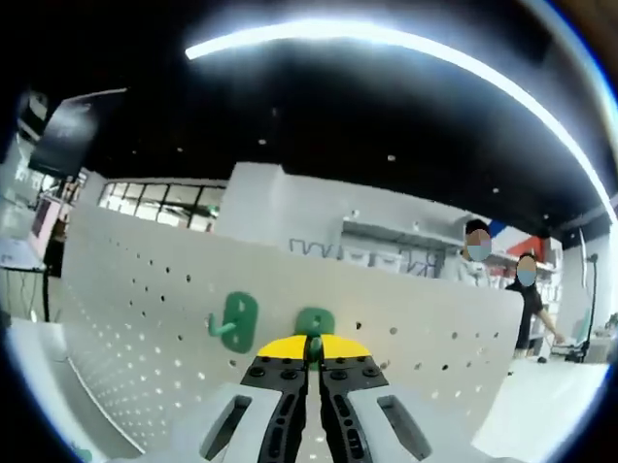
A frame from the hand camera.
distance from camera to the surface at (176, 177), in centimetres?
353 cm
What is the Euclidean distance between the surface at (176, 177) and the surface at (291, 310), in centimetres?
453 cm
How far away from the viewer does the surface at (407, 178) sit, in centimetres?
246 cm
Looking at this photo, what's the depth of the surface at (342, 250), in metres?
2.03 m
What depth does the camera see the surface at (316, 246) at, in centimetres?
260 cm
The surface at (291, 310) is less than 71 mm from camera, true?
no
